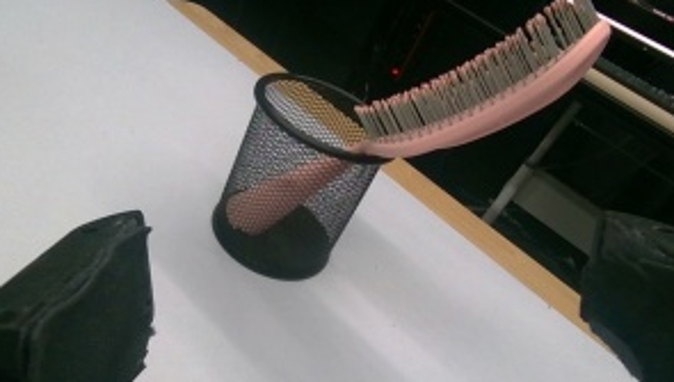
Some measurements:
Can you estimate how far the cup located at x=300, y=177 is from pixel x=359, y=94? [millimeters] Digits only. 1719
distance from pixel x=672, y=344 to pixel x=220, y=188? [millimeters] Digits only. 311
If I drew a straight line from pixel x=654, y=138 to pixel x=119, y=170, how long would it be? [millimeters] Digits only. 993
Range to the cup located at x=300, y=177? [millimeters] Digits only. 268
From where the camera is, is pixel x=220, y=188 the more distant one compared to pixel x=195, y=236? yes
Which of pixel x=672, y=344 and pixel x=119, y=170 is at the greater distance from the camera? pixel x=119, y=170
